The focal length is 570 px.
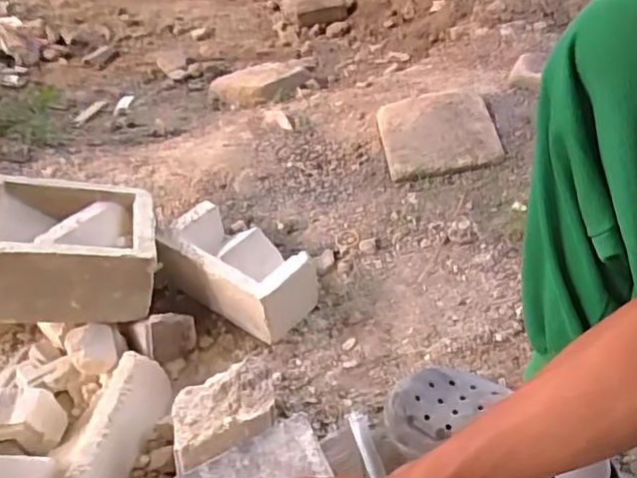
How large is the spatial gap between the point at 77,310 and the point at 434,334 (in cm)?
44.7

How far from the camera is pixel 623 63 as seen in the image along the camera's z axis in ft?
1.149

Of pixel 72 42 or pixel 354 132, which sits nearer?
pixel 354 132

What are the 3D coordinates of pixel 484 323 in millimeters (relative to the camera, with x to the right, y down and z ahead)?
(233, 118, 766)

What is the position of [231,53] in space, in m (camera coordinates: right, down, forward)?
(-0.243, -0.561, 1.847)

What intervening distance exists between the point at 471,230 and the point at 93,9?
1.687 metres

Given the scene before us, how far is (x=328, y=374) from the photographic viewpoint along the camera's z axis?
76.1 cm

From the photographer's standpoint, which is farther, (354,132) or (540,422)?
(354,132)

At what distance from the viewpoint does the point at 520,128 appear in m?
0.989

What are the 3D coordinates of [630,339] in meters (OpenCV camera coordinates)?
(0.199, 0.064, 0.333)

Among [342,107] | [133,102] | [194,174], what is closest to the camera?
[194,174]

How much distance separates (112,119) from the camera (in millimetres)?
1527

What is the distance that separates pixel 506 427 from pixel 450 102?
2.537ft

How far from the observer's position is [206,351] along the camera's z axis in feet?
2.676

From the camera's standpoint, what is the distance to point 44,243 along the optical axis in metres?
0.733

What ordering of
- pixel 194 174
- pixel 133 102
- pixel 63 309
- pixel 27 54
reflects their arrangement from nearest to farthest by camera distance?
1. pixel 63 309
2. pixel 194 174
3. pixel 133 102
4. pixel 27 54

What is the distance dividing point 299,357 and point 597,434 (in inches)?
19.48

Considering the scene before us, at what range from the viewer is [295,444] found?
0.617 metres

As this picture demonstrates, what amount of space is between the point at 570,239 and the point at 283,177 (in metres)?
0.694

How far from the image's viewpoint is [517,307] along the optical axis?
773 mm

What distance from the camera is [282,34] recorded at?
1.869 metres

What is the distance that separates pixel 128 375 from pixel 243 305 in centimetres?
15.4

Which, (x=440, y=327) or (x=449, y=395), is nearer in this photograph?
(x=449, y=395)
